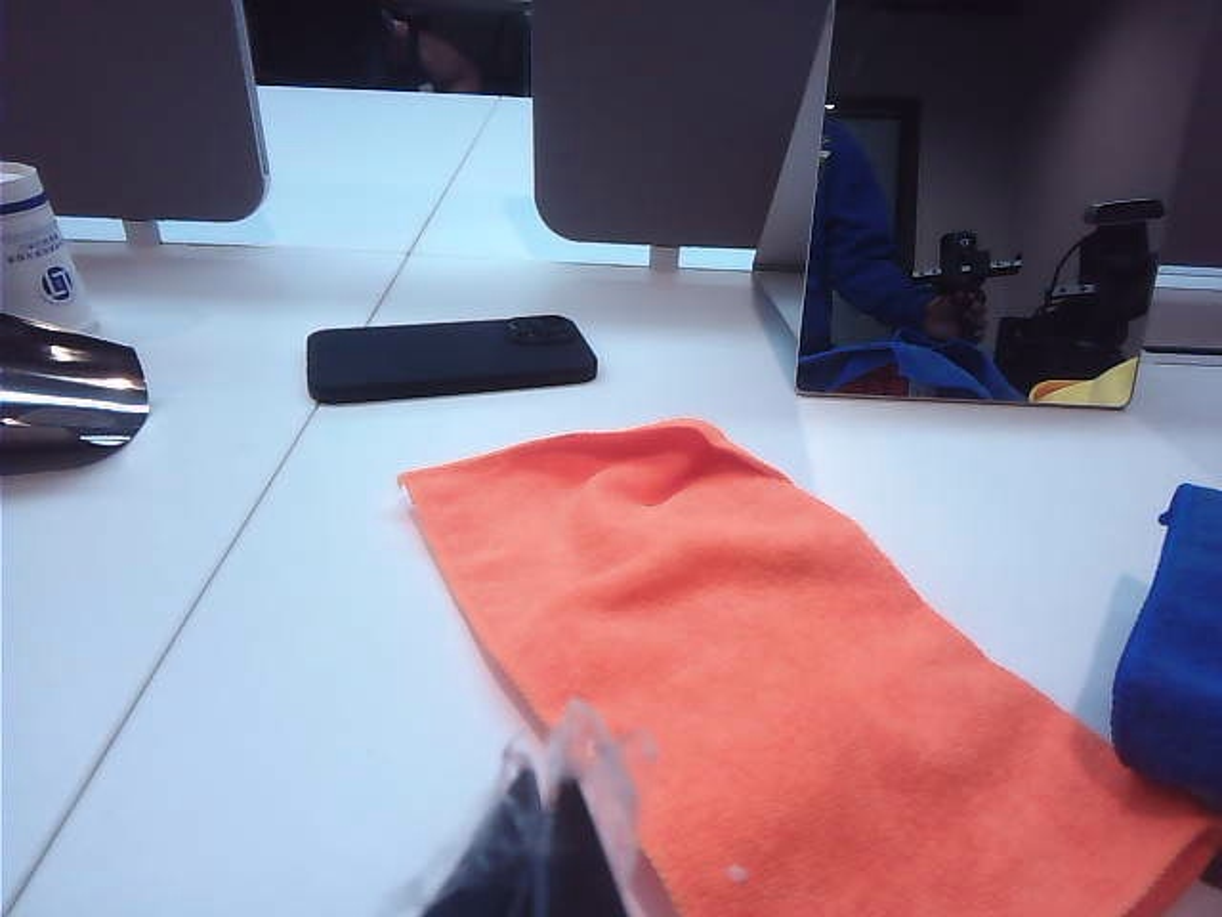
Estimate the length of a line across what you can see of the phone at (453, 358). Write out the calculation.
True size ~ 15.9 cm
Opposite edges: (309, 368), (589, 349)
Size in pixels = sqrt((589 - 309)**2 + (368 - 349)**2) = 281 px
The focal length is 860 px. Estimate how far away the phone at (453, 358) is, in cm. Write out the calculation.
Depth = focal length * true size / size in pixels = 860 * 15.9 / 281 = 48.7 cm
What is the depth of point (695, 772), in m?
0.25
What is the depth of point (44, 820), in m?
0.25
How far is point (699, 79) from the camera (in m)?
0.60
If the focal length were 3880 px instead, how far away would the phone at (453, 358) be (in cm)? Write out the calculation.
Depth = focal length * true size / size in pixels = 3880 * 15.9 / 281 = 219.5 cm
